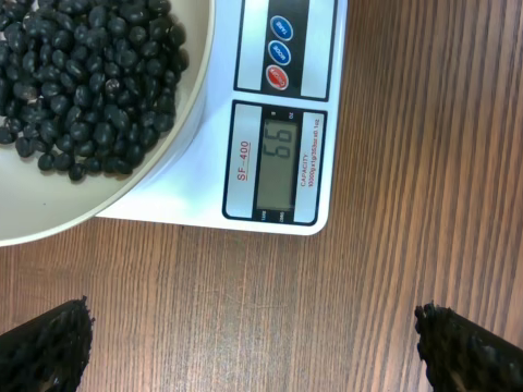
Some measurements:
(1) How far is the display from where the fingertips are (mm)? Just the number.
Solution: 118
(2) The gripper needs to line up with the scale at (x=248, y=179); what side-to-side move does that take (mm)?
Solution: left: 8
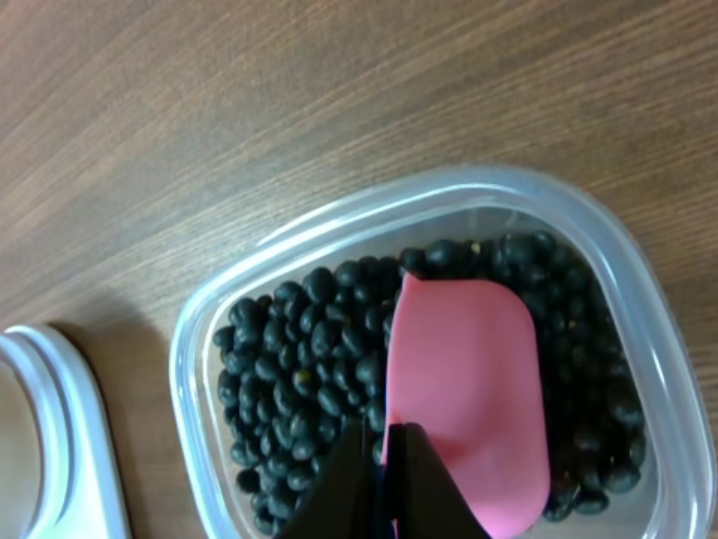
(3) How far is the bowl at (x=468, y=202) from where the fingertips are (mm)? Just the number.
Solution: 63
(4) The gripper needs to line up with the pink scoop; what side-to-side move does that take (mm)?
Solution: right: 19
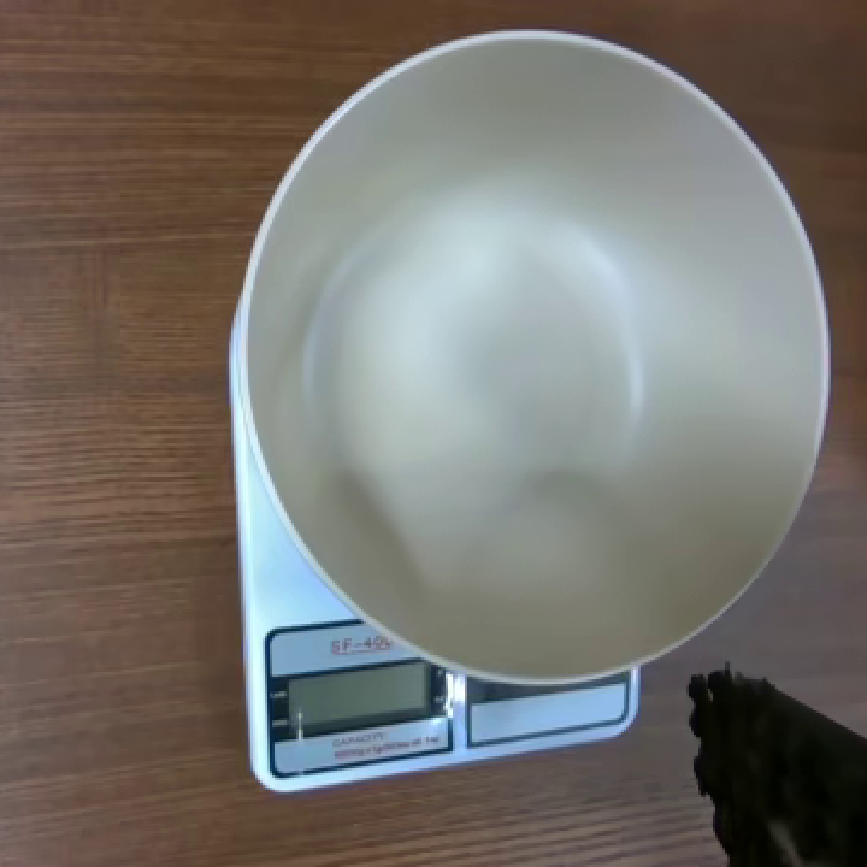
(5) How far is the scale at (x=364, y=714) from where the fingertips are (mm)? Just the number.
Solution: 193
